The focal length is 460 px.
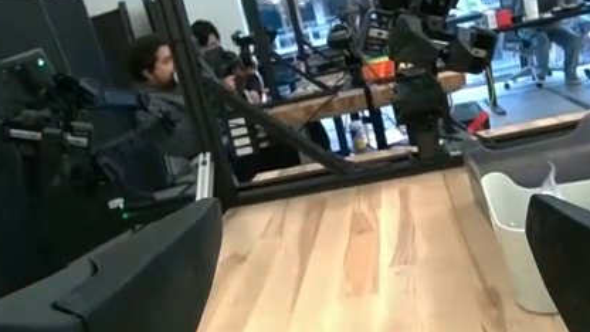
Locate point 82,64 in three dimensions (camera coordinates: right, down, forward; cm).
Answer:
(-147.2, -71.3, 335.0)

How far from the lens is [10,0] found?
292.0 centimetres

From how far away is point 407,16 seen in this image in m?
0.577

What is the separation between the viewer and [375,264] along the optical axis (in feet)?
1.699

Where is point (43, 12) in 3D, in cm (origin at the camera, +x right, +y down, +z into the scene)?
(-163.9, -101.1, 313.8)

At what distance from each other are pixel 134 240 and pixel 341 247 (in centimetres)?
50.9

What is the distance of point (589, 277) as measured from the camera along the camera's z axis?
8.6 centimetres

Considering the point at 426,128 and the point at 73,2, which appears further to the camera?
the point at 73,2

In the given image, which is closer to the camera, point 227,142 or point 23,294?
point 23,294

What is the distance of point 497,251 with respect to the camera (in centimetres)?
47.2

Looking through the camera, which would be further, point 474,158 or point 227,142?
point 227,142

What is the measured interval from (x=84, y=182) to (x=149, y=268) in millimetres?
856

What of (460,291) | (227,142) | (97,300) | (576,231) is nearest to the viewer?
(97,300)

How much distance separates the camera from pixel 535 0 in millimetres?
3814

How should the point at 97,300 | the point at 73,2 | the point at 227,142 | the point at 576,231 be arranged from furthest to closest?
the point at 73,2 → the point at 227,142 → the point at 576,231 → the point at 97,300

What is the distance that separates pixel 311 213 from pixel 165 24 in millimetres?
380

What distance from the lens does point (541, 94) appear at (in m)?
3.996

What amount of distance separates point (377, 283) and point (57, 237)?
9.164 ft

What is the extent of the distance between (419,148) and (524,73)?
415.2cm

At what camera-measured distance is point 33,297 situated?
67 mm

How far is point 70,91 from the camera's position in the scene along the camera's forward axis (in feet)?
2.760

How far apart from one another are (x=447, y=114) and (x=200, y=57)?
41.4 centimetres

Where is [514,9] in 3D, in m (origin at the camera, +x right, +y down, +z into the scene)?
(2.045, -1.461, 4.063)
